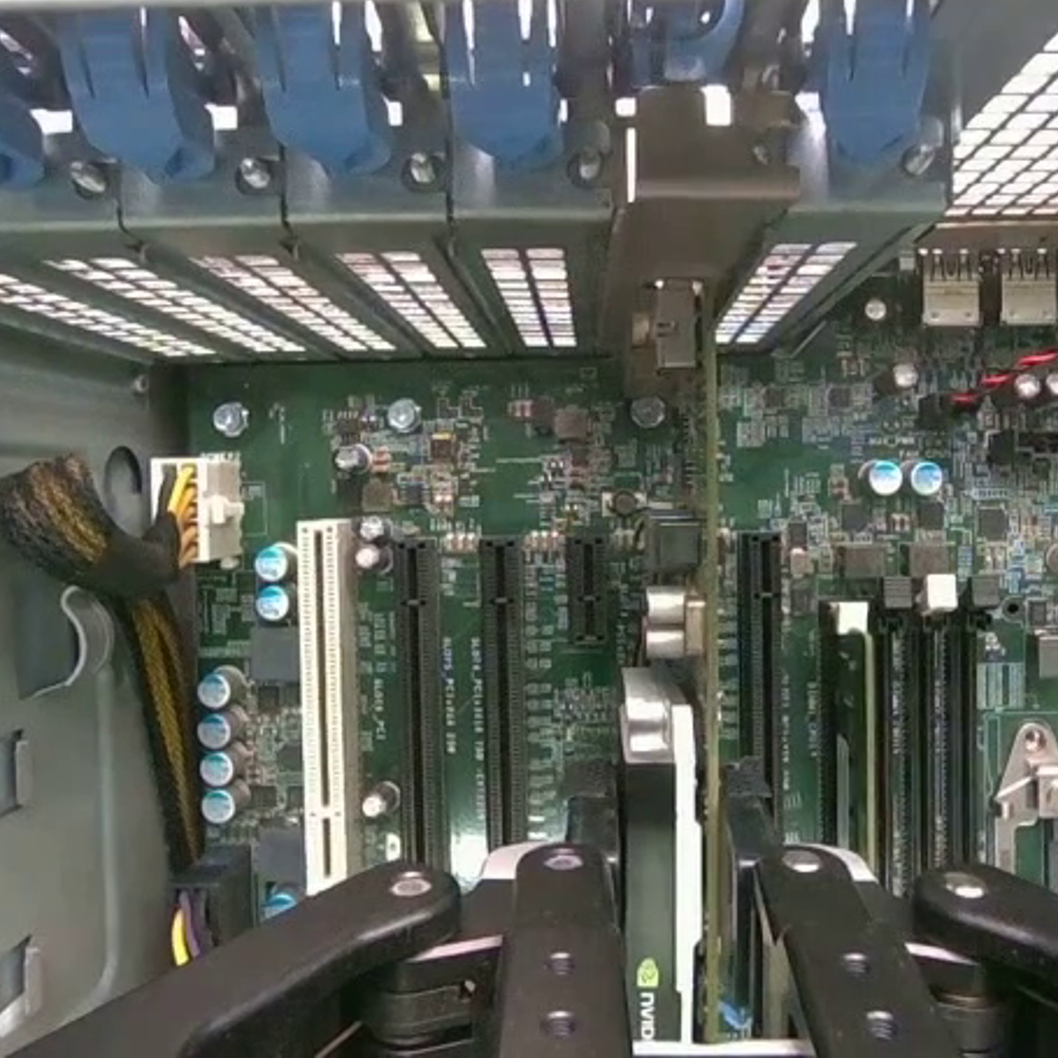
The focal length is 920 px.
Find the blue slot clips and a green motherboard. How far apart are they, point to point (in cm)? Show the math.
Blue slot clips: at (496, 82), depth ≈ 9.8 cm
Green motherboard: at (547, 454), depth ≈ 22.1 cm
Offset in the image plane ≈ 3.3 cm
Depth offset = 22.1 - 9.8 = 12.3 cm
Total distance = sqrt(offset in the image plane^2 + depth offset^2) = sqrt(3.3^2 + 12.3^2) = 12.7 cm
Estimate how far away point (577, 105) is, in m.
0.111
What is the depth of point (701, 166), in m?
0.111
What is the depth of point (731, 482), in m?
0.222
